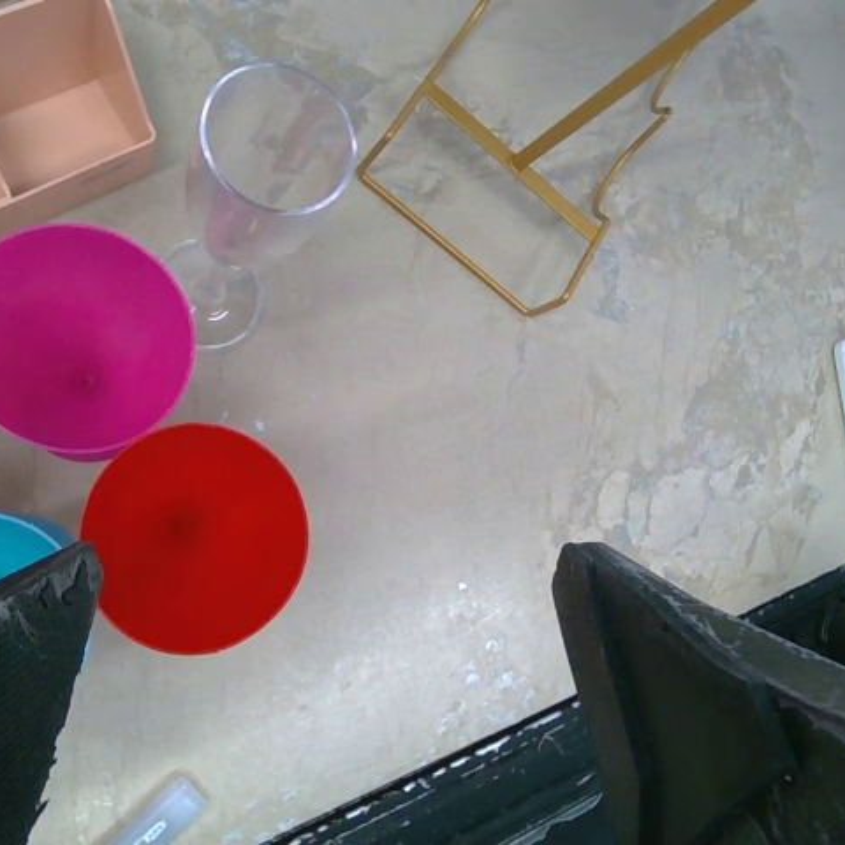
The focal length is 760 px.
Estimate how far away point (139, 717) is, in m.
0.416
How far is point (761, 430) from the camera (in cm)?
58.6
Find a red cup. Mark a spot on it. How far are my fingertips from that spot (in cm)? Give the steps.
Where the fingertips would meet: pixel (343, 558), depth ≈ 14.8 cm
Red cup: pixel (194, 537), depth ≈ 28.4 cm
Ahead = object depth - fingertip depth = 28.4 - 14.8 = 13.6 cm
Right of the fingertips ≈ -6.3 cm
Down from the fingertips ≈ 1.6 cm
Total distance = √(ahead² + right² + down²) = √(13.6² + (-6.3)² + 1.6²) = 15.1 cm
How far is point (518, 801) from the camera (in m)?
0.483
